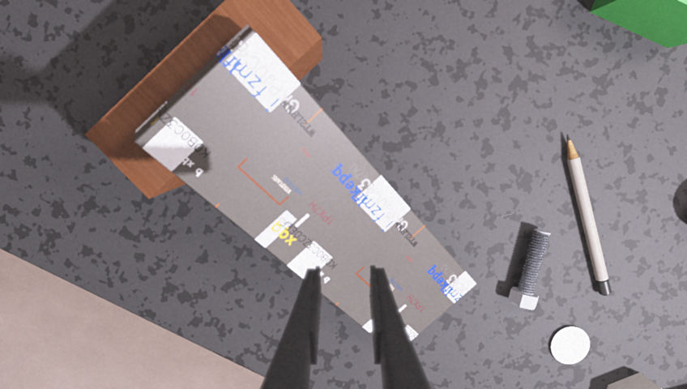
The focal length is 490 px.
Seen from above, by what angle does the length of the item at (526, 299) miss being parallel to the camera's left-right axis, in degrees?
77°
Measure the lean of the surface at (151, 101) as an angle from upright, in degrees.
90°
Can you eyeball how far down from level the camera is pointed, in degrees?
82°
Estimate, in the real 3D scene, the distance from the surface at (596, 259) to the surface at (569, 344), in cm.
5.8 cm
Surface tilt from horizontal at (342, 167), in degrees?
25°
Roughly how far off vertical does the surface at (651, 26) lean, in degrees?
0°
